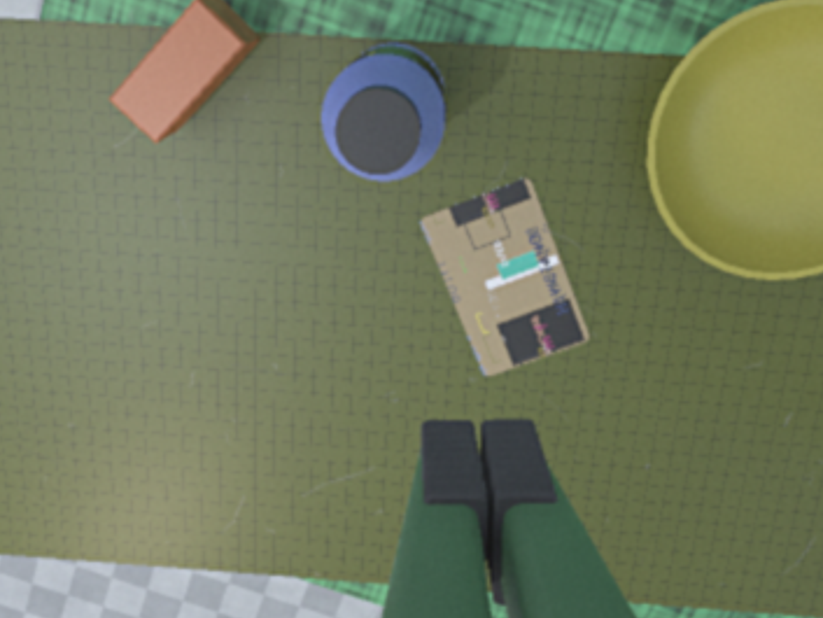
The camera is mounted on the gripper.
- the bottle lateral side vs the fingertips: left
- the block @ (x=185, y=66) from gripper fingertips: 29.3 cm
- Hand cam up/down from the gripper axis for the bottle: up
- the bottle forward separation from the jaw tips along the tool axis: 20.7 cm
